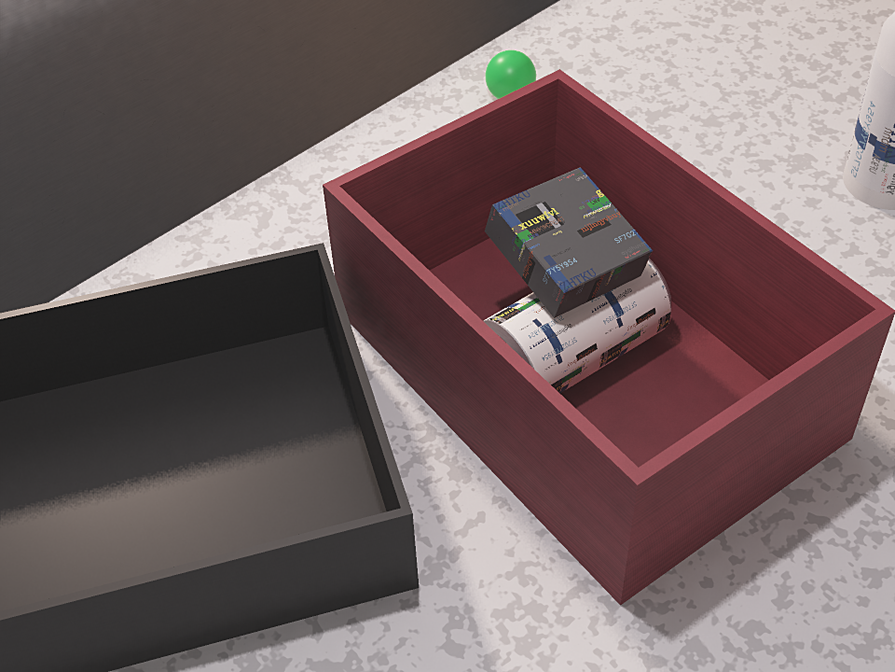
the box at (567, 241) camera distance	790 mm
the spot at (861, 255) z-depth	923 mm
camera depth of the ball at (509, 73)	1026 mm
